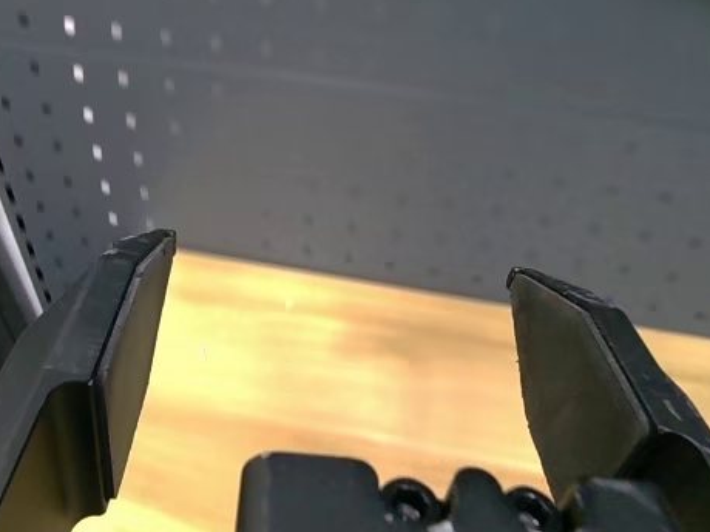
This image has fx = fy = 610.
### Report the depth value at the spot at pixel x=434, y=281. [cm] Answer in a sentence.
Relative to the camera, the spot at pixel x=434, y=281 sits at a depth of 33.7 cm.

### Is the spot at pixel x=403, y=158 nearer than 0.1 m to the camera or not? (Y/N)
N

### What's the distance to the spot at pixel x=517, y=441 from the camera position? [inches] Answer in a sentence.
The spot at pixel x=517, y=441 sits 10.8 in from the camera.

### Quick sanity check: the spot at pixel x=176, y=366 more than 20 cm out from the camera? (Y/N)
Y

